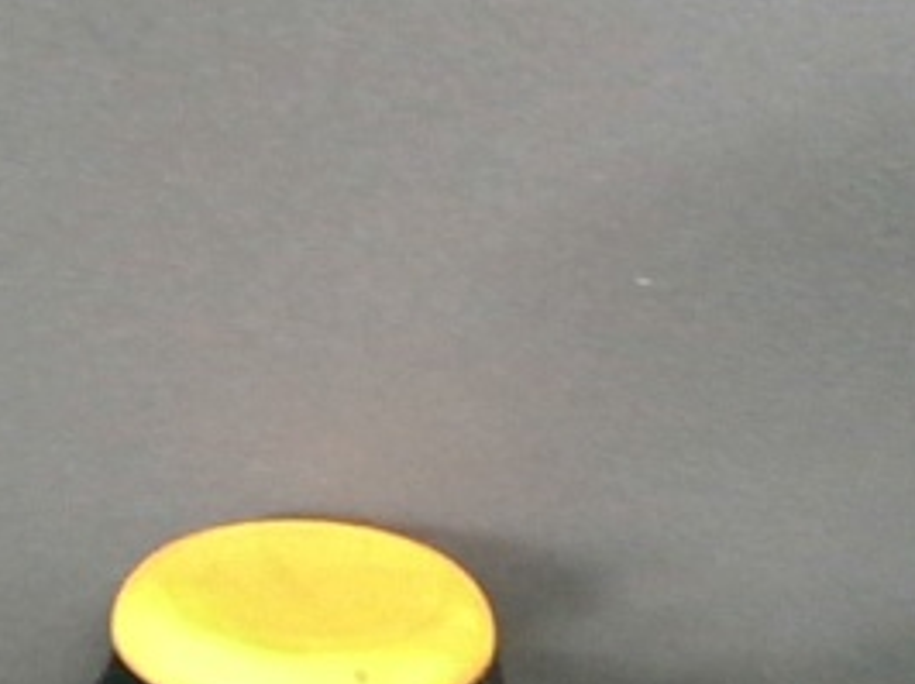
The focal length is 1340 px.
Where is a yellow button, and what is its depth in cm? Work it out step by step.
Position in the image: (290, 627)
Endpoints: (115, 629), (493, 629)
Span in the image = 493 - 115 = 378 px
Actual span ≈ 3.9 cm
Depth = focal length × actual span / span in the image = 1340 × 3.9 / 378 = 13.8 cm
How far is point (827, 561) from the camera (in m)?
0.155
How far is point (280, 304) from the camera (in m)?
0.154
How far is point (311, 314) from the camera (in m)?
0.154
